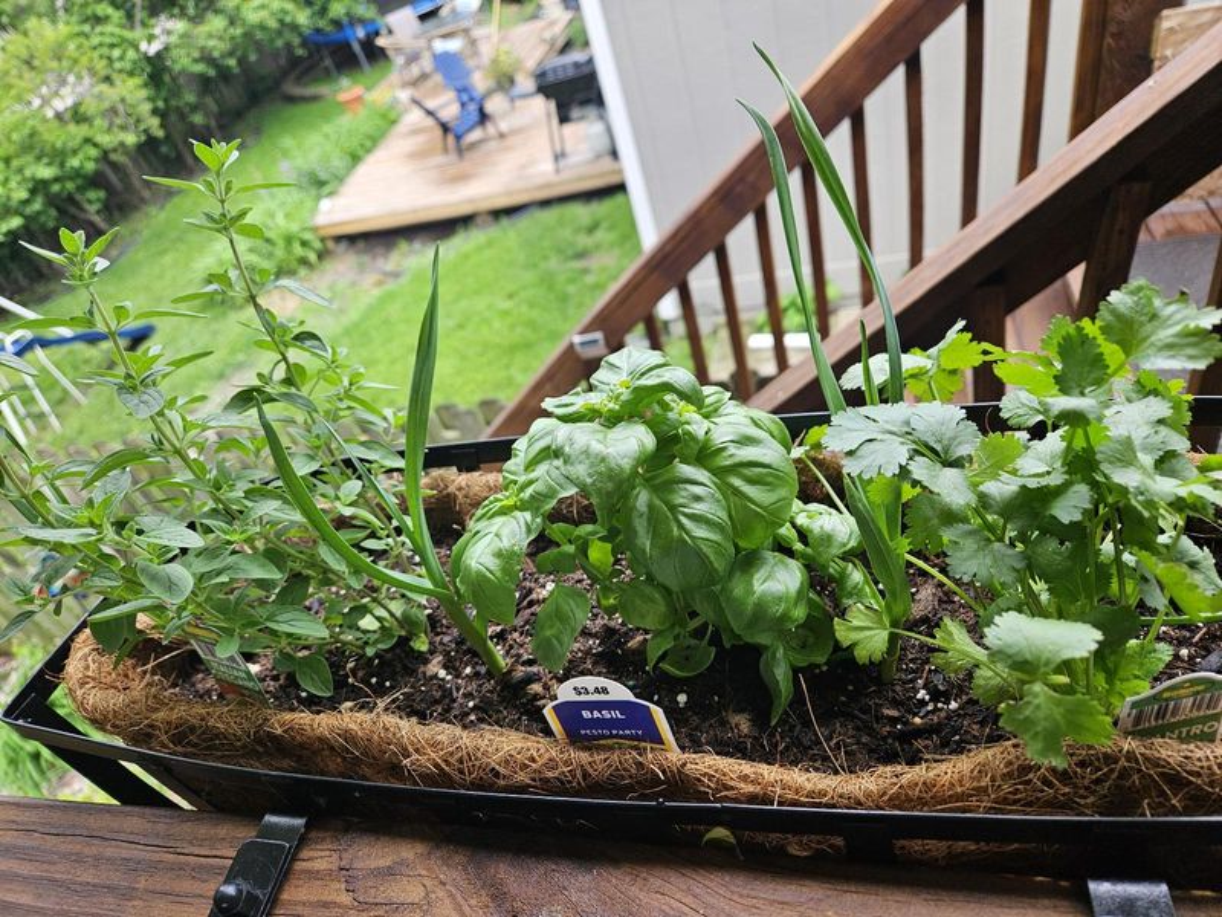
**depth of the green plant tag seen at 229,670
Measure in centimeters. Use a full sentence.**
From the look of it, the green plant tag seen at 229,670 is 61.0 centimetres from the camera.

**camera to the blue plant tag seen at 607,716 distance pls
Measure in centimeters. Use a full sentence.**
In this image, the depth of the blue plant tag seen at 607,716 is roughly 52.7 centimetres.

**How far are the grass-like green blade seen at 419,468 and the spot at 1079,550 from each other, in centimeters? Use a full sentence.**
As the crow flies, the grass-like green blade seen at 419,468 to the spot at 1079,550 is 29.5 centimetres.

**Any idea how far the blue plant tag seen at 607,716 is from the green plant tag seen at 229,670, in centimeters? Use a full sentence.**
The direct distance between the blue plant tag seen at 607,716 and the green plant tag seen at 229,670 works out to 22.3 centimetres.

**depth of the spot at 1079,550
Measure in centimeters. Use a full sentence.**
Relative to the camera, the spot at 1079,550 sits at a depth of 46.4 centimetres.

